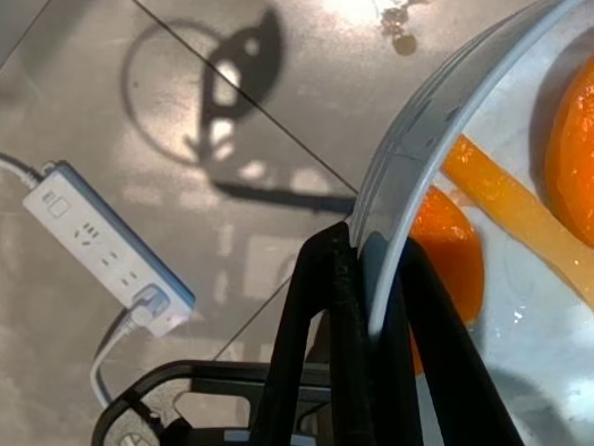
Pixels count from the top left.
Comparing the spot at pixel (50, 200) and the spot at pixel (447, 224), the more distant object is the spot at pixel (50, 200).
By my estimate, the spot at pixel (274, 145) is 79.7 centimeters from the camera.
The spot at pixel (48, 192) is at a depth of 77.4 centimeters.
The z-distance from the camera to the spot at pixel (54, 376) is 87.3 centimeters.
